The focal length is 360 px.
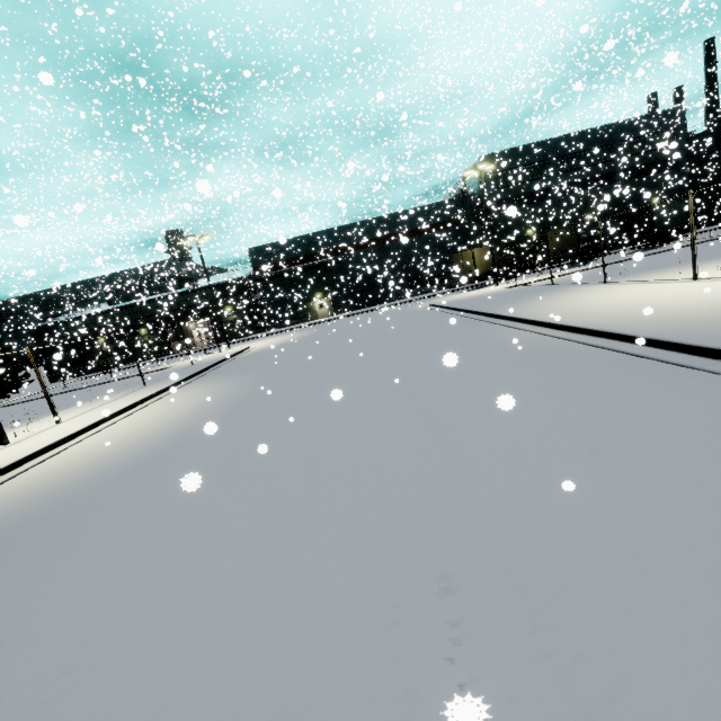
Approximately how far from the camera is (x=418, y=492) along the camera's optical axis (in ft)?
14.1

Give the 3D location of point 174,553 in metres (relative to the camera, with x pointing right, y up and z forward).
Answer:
(-2.20, -2.28, 4.25)

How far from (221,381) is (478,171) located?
26846mm

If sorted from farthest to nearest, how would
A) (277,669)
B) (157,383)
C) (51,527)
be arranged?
1. (157,383)
2. (51,527)
3. (277,669)

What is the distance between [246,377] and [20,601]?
474 inches

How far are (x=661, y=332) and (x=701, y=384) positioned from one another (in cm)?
233

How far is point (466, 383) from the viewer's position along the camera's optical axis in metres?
7.94

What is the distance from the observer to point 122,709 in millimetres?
2566

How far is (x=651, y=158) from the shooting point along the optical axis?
45.1 meters

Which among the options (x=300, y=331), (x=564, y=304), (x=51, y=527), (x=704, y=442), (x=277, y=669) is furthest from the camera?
(x=300, y=331)

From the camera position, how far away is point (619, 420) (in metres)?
4.85

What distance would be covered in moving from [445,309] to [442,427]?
754 inches

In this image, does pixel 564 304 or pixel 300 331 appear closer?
pixel 564 304

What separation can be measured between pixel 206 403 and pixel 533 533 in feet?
37.5

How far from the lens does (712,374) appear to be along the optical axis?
219 inches

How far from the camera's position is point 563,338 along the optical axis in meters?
9.62

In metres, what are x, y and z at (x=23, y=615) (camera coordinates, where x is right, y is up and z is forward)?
(-3.57, -2.70, 3.81)

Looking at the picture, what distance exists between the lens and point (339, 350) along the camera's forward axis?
56.7ft

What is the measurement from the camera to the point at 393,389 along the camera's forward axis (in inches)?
348

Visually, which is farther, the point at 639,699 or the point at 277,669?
the point at 277,669

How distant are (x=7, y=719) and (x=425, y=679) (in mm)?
3151

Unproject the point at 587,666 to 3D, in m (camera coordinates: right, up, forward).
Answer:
(1.35, -1.82, 2.15)

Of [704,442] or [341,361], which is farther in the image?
[341,361]
